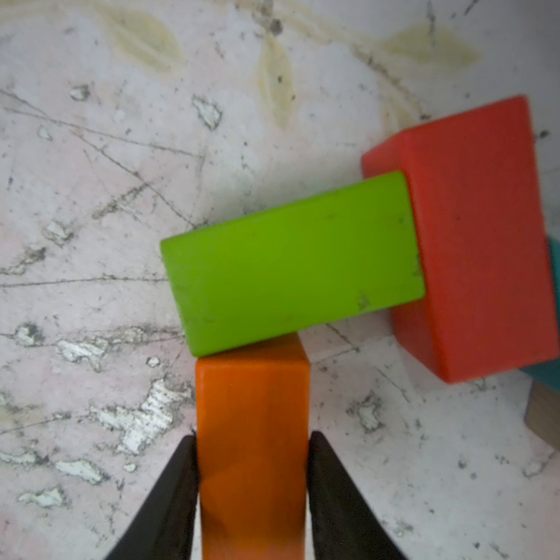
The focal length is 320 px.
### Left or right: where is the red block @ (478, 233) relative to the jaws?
right

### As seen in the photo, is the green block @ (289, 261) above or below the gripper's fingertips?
above

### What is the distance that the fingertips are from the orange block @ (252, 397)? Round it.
approx. 1 inch

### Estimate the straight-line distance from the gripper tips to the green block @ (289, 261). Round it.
approx. 2 inches

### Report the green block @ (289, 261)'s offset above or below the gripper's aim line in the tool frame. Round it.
2 inches up

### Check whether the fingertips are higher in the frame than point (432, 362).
no

